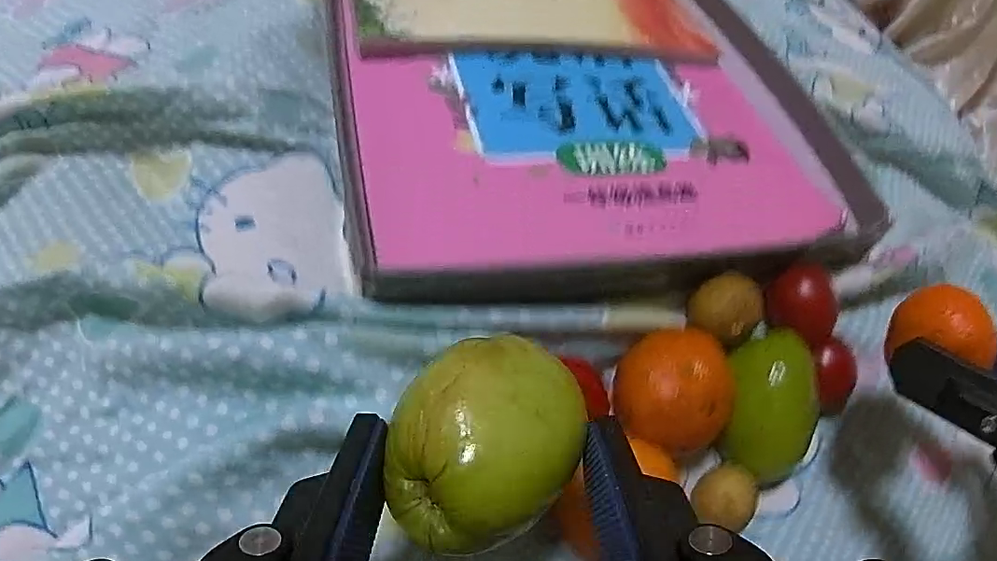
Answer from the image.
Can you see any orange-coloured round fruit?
Yes, there is orange-coloured round fruit in view.
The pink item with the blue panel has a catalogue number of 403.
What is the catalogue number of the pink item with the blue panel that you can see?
Its catalogue number is 403.
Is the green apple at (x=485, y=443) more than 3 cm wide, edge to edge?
yes
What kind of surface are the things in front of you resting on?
A patterned, light blue-green cloth
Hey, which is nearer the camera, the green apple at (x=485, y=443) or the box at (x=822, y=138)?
The green apple, I think.
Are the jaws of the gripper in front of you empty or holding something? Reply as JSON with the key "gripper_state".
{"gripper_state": "holding something"}
